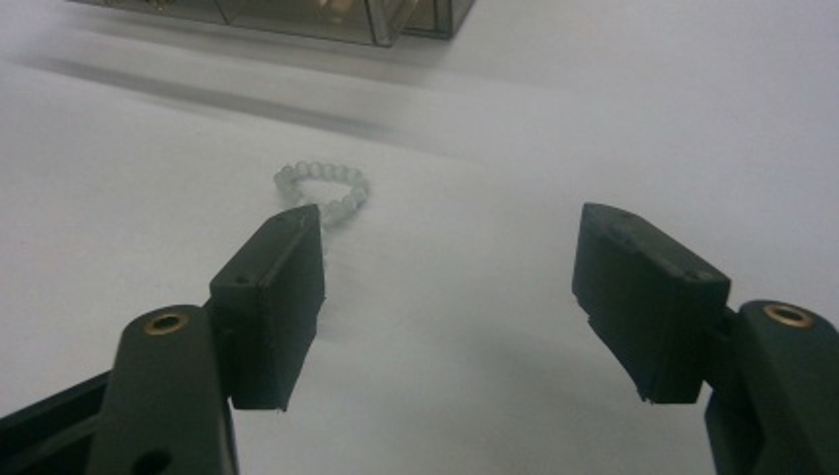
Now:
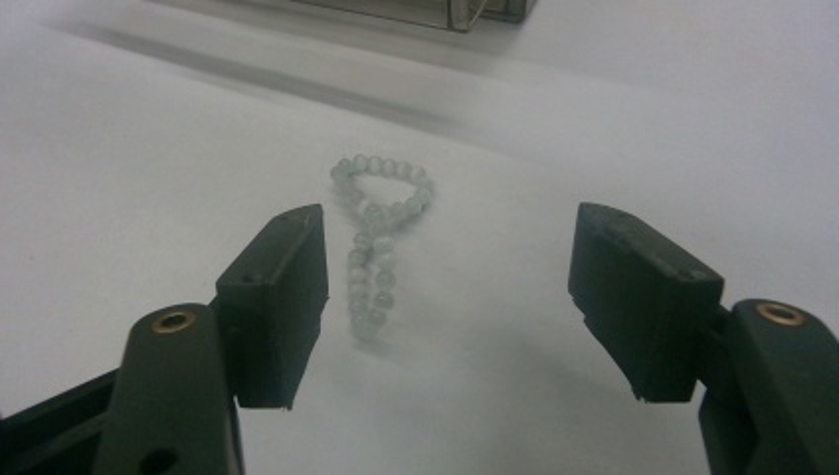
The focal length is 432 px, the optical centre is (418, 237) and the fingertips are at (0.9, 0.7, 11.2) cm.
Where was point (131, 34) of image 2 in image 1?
[88, 65]
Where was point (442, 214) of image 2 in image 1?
[378, 211]
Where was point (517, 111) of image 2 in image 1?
[447, 116]
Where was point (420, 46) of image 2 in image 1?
[359, 63]
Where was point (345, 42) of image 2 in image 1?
[289, 63]
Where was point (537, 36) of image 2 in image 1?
[465, 50]
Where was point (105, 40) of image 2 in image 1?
[63, 71]
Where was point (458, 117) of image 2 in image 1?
[393, 124]
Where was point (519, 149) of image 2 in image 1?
[449, 149]
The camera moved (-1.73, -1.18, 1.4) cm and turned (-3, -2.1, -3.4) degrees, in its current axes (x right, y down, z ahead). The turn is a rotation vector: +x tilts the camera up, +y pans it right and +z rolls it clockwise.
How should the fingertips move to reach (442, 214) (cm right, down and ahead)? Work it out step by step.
In image 1: (378, 211)
Lens distortion: small
With the camera's turn undone = (378, 211) rotated by (3, 2.1, 3.4) degrees = (396, 186)
Parallax in x = 396 - 442 = -46 px
Pixels from centre = 396 - 418 = -22 px
Depth = (focal length * move right - pixels from centre * move ahead) / parallax = (432 * (-1.73) - (-22) * 1.4) / (-46) = (-747.36 - (-30.8)) / (-46) = -716.56 / (-46) = 15.6 cm
Right of the camera = (x - centre x) * depth / focal length = (442 - 418) * 15.6 / 432 = 0.9 cm
Down from the camera = (y - centre y) * depth / focal length = (214 - 237) * 15.6 / 432 = -0.8 cm
Offset = (right, down, depth) - fingertips = (0.9, -0.8, 15.6) - (0.9, 0.7, 11.2) = (0.0, -1.5, 4.4) cm
Is that point where the fingertips would close? no
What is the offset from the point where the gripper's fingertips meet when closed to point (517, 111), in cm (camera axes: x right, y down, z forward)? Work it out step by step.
In image 1: (447, 116)
Lens distortion: small
With the camera's turn undone = (447, 116) rotated by (3, 2.1, 3.4) degrees = (472, 93)
Parallax in x = 472 - 517 = -45 px
Pixels from centre = 472 - 418 = 54 px
Depth = (focal length * move right - pixels from centre * move ahead) / parallax = (432 * (-1.73) - 54 * 1.4) / (-45) = (-747.36 - 75.6) / (-45) = -822.96 / (-45) = 18.3 cm
Right of the camera = (x - centre x) * depth / focal length = (517 - 418) * 18.3 / 432 = 4.2 cm
Down from the camera = (y - centre y) * depth / focal length = (111 - 237) * 18.3 / 432 = -5.3 cm
Offset = (right, down, depth) - fingertips = (4.2, -5.3, 18.3) - (0.9, 0.7, 11.2) = (3.3, -6.0, 7.1) cm
Is that point where the fingertips would close? no
